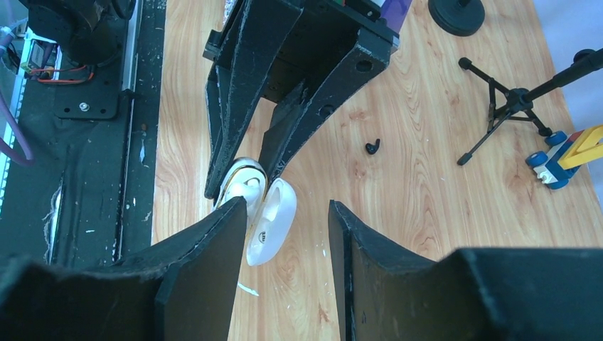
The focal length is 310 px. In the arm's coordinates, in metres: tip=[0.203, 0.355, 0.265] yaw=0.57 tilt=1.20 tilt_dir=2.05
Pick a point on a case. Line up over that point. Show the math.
Case: pixel (244, 186)
Spot straight below the gripper: (281, 210)
Offset right in the picture ≈ -0.020 m
Offset up in the picture ≈ 0.012 m
Picture right, in the arm's axes = (cos(yaw), sin(yaw)) = (cos(0.57), sin(0.57)) = (0.842, 0.540)
Picture up, in the arm's axes = (-sin(yaw), cos(yaw)) = (-0.540, 0.842)
Move = offset right · picture right + offset up · picture up = -0.020 · (0.842, 0.540) + 0.012 · (-0.540, 0.842) = (-0.023, -0.001) m
Goal = tip + move = (0.203, 0.355) + (-0.023, -0.001) = (0.180, 0.354) m
Distance to move = √((-0.023)² + (-0.001)²) = 0.023 m
Lined up before moving (within 0.02 m)? 0.023 ≥ 0.02, so no
